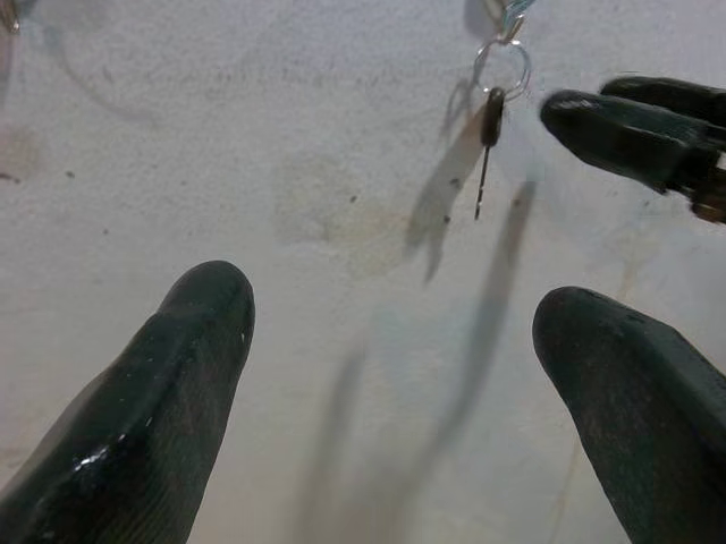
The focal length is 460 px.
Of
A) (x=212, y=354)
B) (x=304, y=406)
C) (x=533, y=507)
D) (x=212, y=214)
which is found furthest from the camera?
(x=533, y=507)

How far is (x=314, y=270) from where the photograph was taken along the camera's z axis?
282 mm

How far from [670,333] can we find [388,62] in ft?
0.672

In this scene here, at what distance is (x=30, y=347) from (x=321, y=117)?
20.6cm

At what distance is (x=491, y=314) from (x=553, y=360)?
0.246 m

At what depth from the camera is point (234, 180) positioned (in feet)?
0.798

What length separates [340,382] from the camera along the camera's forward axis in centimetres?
33.0

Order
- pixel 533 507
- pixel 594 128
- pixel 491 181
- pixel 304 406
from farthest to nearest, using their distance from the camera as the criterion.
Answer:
pixel 533 507, pixel 304 406, pixel 491 181, pixel 594 128

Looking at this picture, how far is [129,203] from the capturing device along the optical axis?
23.4 centimetres

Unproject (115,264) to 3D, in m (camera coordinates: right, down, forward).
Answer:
(-0.138, -0.005, 0.247)

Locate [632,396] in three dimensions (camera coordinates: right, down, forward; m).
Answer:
(0.041, 0.019, 0.072)

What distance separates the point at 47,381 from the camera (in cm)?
26.8

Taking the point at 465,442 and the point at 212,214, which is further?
the point at 465,442

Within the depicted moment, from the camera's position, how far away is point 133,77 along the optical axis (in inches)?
8.25

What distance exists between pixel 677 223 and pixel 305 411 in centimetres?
31.3

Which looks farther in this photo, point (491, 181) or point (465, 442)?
point (465, 442)

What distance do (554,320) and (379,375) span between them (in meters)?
0.250

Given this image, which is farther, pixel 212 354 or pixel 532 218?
pixel 532 218

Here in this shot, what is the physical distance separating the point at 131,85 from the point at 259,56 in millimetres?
61

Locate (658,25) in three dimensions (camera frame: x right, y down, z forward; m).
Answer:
(0.169, -0.147, 0.270)

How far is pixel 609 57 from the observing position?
0.885 ft

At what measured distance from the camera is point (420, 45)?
239mm

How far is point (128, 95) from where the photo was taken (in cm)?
21.2
